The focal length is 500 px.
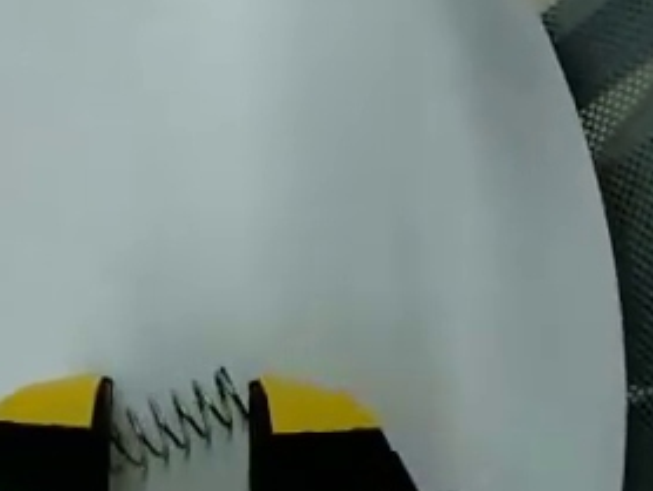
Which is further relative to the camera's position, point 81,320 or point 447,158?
point 447,158

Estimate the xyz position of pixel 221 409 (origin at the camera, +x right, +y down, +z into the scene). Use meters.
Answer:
(-0.026, 0.045, 0.127)

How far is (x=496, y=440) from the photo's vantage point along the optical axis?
0.452 feet

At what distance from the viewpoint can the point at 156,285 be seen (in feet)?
0.44

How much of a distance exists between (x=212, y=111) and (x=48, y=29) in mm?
75

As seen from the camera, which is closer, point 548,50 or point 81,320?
point 81,320

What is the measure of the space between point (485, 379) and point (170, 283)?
0.319ft

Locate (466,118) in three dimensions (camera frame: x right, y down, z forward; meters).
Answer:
(0.051, -0.042, 0.167)

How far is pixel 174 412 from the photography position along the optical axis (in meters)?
0.12

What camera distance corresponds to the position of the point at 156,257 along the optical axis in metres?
0.14

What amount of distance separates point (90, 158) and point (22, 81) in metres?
0.04

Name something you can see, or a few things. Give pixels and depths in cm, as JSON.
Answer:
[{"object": "small coil spring", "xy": [174, 421], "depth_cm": 12.4}]

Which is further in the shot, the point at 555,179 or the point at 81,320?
the point at 555,179

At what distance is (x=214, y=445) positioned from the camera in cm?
12.4

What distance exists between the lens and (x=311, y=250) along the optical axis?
14.4 cm

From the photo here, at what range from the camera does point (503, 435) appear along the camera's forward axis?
0.14 metres

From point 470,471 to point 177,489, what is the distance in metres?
0.08

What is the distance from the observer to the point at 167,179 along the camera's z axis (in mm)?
142
